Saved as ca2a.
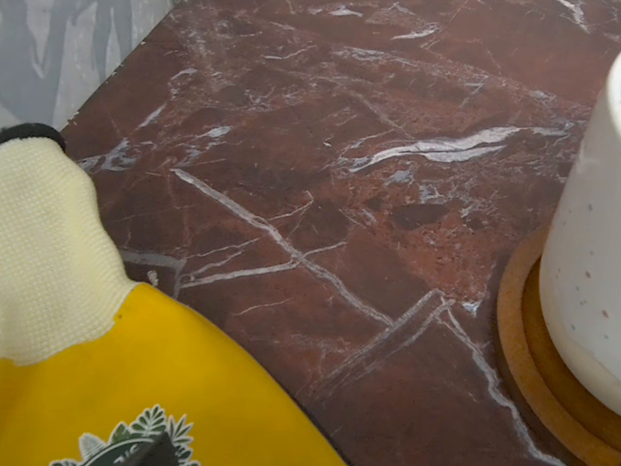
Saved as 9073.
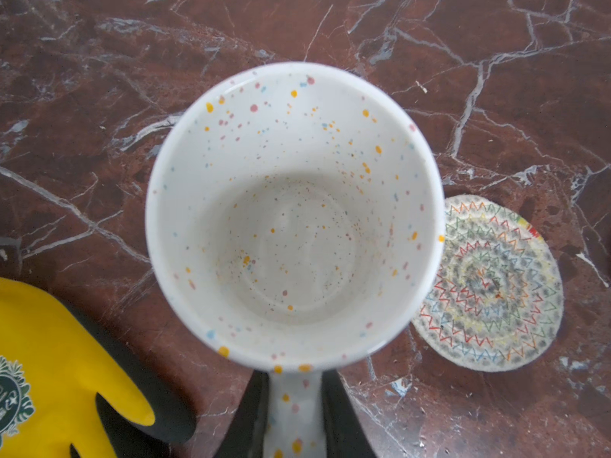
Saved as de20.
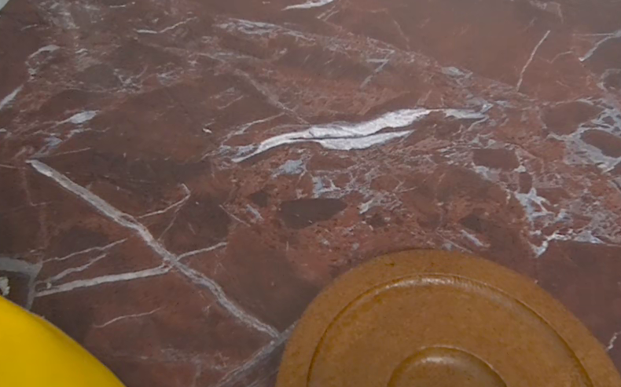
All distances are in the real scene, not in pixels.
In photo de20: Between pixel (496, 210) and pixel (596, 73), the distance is five inches.
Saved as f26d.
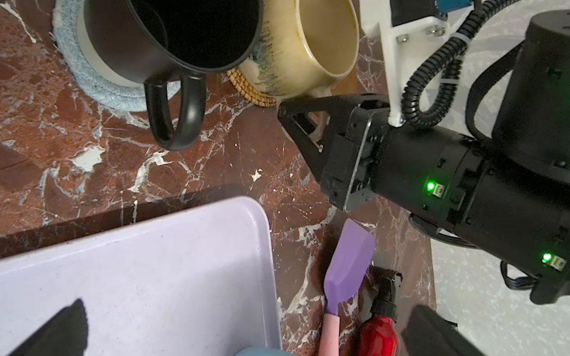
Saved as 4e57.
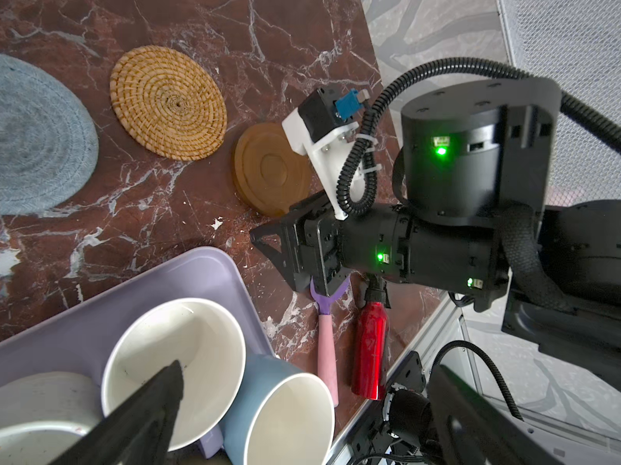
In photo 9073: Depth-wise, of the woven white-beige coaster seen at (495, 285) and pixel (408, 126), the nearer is pixel (408, 126).
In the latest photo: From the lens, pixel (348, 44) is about eighteen inches away.
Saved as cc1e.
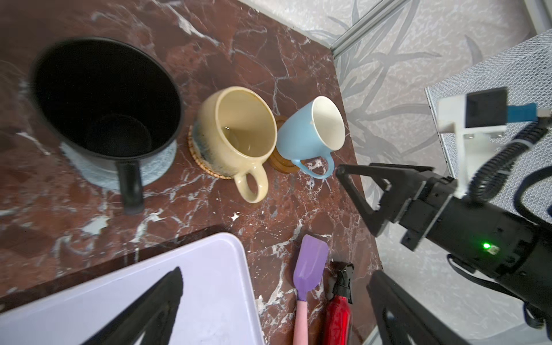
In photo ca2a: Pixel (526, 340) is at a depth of six inches.
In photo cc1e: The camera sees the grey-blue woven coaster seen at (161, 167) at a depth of ten inches.
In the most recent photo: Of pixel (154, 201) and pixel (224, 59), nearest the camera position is pixel (154, 201).
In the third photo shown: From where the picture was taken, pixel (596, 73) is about eleven inches away.
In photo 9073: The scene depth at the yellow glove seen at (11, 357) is five inches.
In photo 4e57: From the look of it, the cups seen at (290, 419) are nine inches from the camera.
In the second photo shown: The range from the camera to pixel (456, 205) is seven inches.
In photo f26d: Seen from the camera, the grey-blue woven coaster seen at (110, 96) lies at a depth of nine inches.
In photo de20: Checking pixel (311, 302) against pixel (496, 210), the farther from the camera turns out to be pixel (496, 210).
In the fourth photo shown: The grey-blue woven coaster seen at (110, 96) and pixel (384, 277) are sixteen inches apart.
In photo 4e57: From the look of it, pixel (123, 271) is nine inches from the camera.
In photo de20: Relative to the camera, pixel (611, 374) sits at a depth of seven inches.
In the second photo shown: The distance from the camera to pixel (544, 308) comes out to seven inches.
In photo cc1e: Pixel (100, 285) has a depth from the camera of eight inches.
